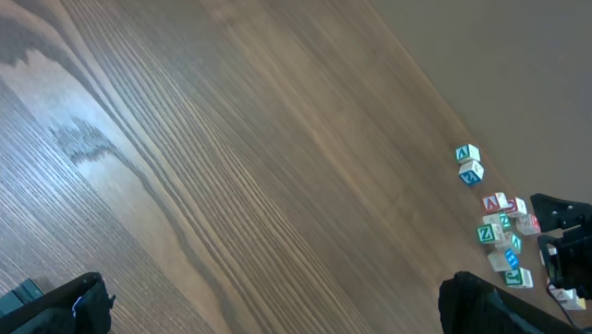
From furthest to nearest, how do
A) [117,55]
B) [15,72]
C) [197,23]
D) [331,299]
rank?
[197,23] > [331,299] > [117,55] > [15,72]

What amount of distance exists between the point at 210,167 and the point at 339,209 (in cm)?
18.9

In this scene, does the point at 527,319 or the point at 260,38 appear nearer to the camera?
the point at 527,319

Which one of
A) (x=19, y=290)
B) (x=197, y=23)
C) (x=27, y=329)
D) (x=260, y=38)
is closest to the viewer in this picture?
(x=27, y=329)

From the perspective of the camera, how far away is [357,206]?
512 millimetres

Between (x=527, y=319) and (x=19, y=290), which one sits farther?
(x=19, y=290)

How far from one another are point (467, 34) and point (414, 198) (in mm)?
337

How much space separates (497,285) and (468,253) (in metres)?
0.082

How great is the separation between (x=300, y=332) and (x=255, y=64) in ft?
1.165

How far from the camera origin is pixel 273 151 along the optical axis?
0.468 meters

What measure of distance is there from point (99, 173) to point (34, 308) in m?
0.308

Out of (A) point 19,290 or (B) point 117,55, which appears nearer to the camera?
(A) point 19,290

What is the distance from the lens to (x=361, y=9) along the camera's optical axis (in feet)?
2.355

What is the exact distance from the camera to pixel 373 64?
0.668 metres

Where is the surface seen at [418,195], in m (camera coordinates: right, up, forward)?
(0.202, -0.048, 0.596)

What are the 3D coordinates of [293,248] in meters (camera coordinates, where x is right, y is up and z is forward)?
(-0.003, -0.099, 0.431)

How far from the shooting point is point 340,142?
543mm

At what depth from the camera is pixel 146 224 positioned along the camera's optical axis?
13.75 inches

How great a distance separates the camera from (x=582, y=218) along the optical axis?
1.600 feet

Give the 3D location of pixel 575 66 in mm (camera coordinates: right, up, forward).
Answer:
(469, 170, 611)

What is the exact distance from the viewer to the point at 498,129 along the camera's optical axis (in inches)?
29.02

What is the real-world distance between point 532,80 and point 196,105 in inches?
23.65

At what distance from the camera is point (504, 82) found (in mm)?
684
